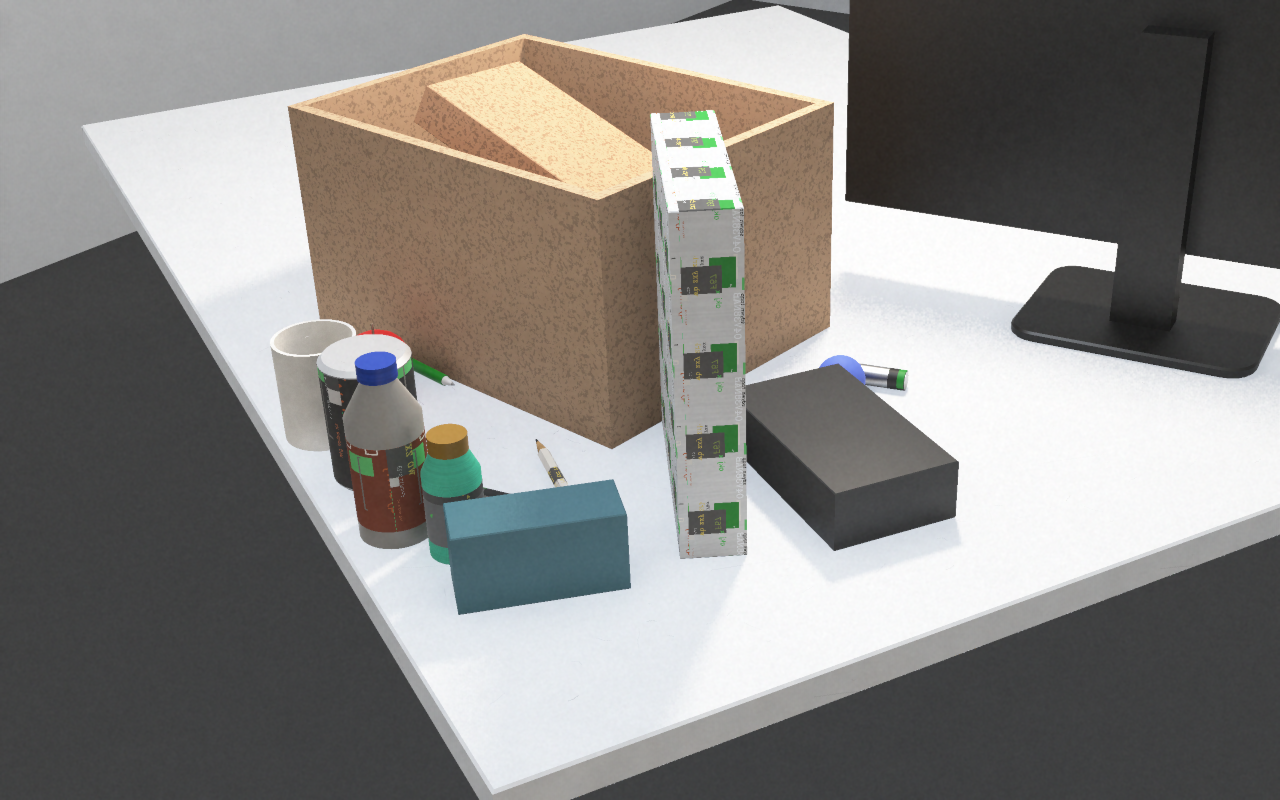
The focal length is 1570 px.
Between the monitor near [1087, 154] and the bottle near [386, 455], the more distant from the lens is the monitor.
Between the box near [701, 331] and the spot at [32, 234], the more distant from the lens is the spot at [32, 234].
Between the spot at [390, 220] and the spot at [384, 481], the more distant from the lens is the spot at [390, 220].
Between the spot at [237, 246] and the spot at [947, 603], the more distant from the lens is the spot at [237, 246].
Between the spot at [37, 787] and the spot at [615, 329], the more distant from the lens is the spot at [37, 787].
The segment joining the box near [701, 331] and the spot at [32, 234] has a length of 2.8 meters.
